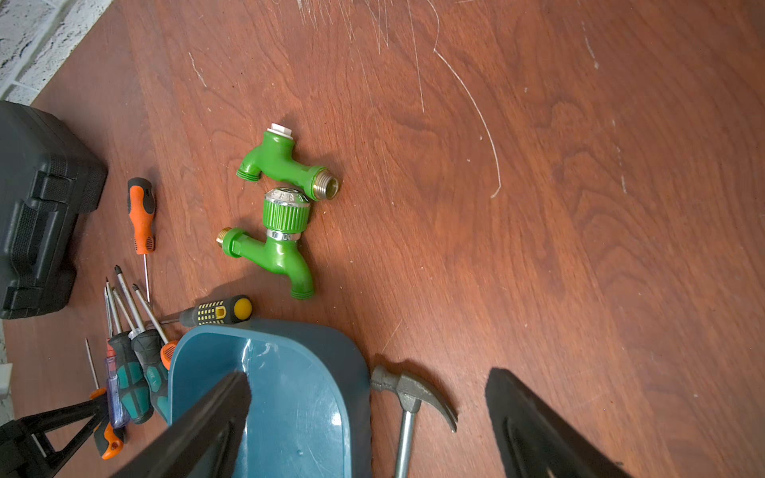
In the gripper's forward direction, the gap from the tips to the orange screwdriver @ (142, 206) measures 8.9 in.
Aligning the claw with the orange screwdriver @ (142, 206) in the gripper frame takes 10.6 in to the left and 0.8 in down.
